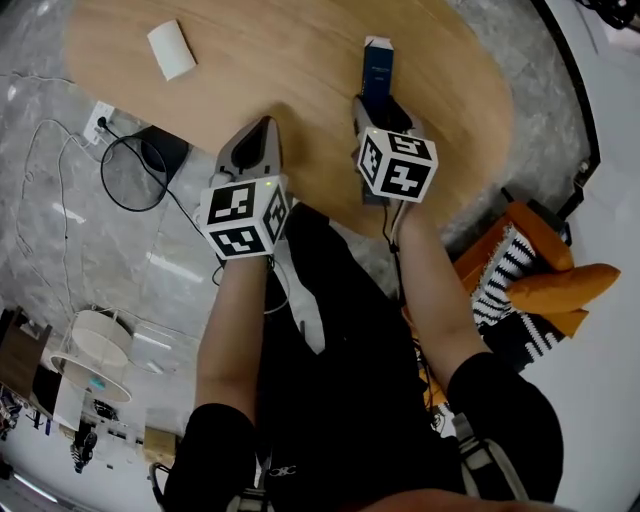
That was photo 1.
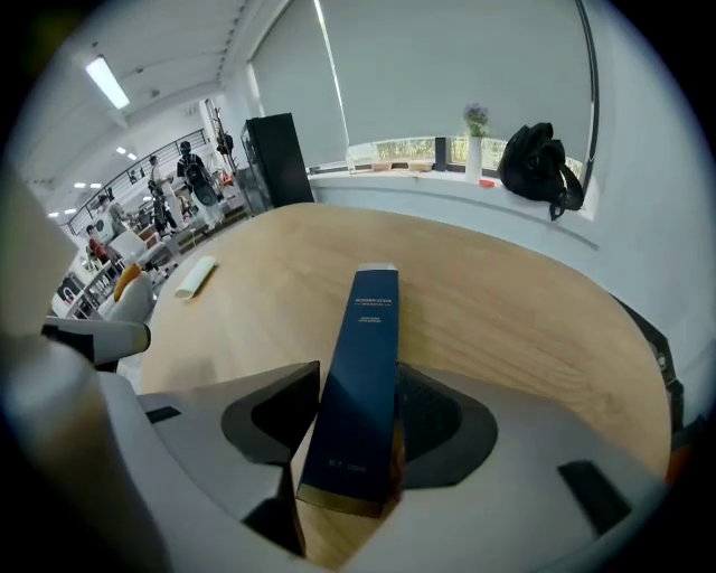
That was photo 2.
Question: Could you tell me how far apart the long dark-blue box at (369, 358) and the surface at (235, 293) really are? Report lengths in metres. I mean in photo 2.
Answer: 0.210

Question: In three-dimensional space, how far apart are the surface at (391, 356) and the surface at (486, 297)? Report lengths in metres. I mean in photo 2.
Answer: 0.114

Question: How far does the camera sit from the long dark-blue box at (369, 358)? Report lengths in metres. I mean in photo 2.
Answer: 0.096

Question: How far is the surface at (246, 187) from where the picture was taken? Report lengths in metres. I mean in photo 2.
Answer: 2.026

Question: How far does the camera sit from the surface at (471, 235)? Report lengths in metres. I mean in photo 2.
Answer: 0.221

